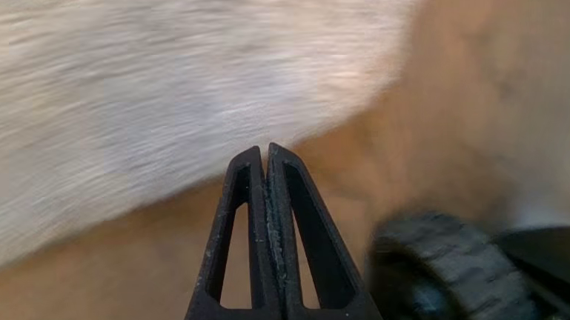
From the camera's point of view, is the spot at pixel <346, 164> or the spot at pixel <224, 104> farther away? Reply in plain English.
Between the spot at pixel <346, 164> and the spot at pixel <224, 104>, the one that lies farther from the camera is the spot at pixel <346, 164>.

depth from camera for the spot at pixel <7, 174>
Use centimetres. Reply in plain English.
Along the camera's viewing axis, the spot at pixel <7, 174> is 24.0 centimeters out.

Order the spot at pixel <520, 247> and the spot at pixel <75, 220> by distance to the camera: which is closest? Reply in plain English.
Between the spot at pixel <520, 247> and the spot at pixel <75, 220>, the one closer to the camera is the spot at pixel <75, 220>.

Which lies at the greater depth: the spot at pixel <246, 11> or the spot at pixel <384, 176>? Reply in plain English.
Between the spot at pixel <246, 11> and the spot at pixel <384, 176>, the object deeper in the scene is the spot at pixel <384, 176>.

